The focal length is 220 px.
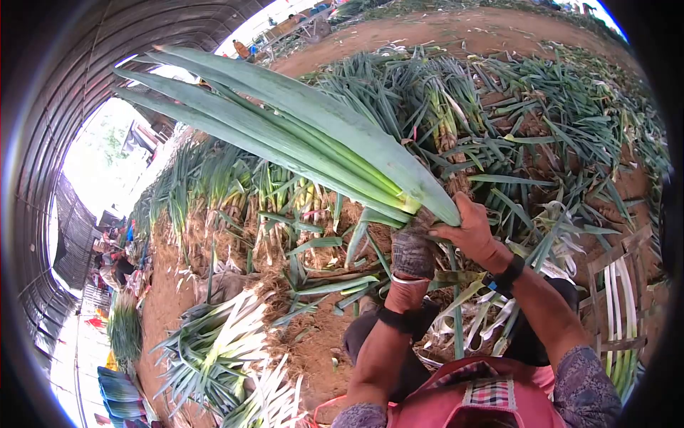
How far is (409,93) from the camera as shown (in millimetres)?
1028

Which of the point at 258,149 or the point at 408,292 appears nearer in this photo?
the point at 258,149

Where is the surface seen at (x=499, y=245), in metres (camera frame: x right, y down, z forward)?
(0.238, 0.034, 0.272)

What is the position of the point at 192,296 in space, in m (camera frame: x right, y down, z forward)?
(-1.200, 0.582, 1.366)

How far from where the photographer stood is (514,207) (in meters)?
0.631

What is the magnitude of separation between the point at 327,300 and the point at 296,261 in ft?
0.781

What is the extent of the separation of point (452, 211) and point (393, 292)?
0.141 metres

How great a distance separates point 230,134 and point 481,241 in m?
0.376

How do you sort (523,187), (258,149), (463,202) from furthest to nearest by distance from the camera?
(523,187), (463,202), (258,149)

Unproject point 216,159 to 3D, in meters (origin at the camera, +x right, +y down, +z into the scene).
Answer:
(-0.987, -0.487, 1.437)

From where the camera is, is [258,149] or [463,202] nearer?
[258,149]

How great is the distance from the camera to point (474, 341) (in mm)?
551

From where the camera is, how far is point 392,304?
0.290 m

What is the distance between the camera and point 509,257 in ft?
0.861

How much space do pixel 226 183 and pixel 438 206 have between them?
4.667 ft

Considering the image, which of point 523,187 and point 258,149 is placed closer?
point 258,149

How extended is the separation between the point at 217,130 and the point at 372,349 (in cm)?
37.3

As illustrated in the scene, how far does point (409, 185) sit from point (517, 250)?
610 mm

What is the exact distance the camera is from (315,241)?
858 mm

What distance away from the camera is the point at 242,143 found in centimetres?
24.4

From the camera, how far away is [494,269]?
0.278 metres

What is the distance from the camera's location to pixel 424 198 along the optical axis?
0.857 ft

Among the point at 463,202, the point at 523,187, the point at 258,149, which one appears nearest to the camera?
the point at 258,149
